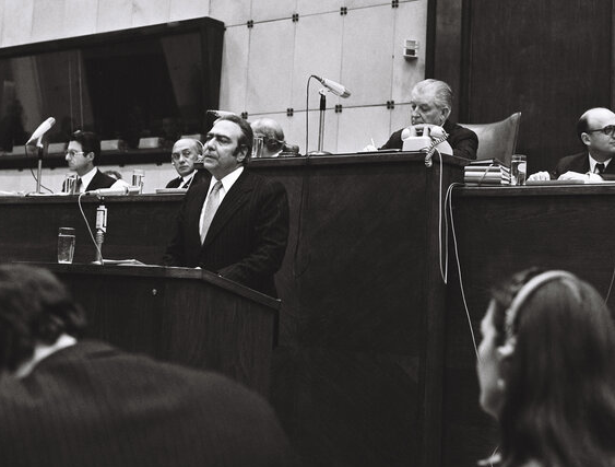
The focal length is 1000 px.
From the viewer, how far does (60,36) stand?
886cm

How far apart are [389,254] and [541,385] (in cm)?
281

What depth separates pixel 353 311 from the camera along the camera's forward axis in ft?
13.8

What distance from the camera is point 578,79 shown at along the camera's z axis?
650cm

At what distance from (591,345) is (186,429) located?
0.57 meters

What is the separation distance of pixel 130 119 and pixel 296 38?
5.26ft

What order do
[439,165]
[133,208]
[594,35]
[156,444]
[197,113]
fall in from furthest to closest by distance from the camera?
[197,113], [594,35], [133,208], [439,165], [156,444]

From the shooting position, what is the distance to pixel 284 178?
15.0ft

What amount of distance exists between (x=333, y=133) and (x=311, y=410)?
3451 mm

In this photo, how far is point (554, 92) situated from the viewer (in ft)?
21.5

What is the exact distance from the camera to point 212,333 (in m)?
3.56

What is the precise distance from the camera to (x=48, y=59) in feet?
28.7

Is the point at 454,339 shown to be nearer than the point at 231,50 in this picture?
Yes

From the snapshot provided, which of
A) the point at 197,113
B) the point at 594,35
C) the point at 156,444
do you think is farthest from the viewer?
the point at 197,113

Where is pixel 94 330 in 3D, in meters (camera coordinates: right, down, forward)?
(-0.78, 0.36, 3.66)

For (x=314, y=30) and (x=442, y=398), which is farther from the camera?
(x=314, y=30)

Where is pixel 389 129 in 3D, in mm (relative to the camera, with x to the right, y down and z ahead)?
(576, -729, 7030)

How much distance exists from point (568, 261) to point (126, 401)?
2.91 m

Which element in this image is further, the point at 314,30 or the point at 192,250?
the point at 314,30

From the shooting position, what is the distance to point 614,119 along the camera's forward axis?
18.3 feet

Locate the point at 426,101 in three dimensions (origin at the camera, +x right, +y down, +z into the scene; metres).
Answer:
(0.66, -0.73, 5.55)

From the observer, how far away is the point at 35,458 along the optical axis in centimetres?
129

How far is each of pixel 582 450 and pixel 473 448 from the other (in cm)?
275
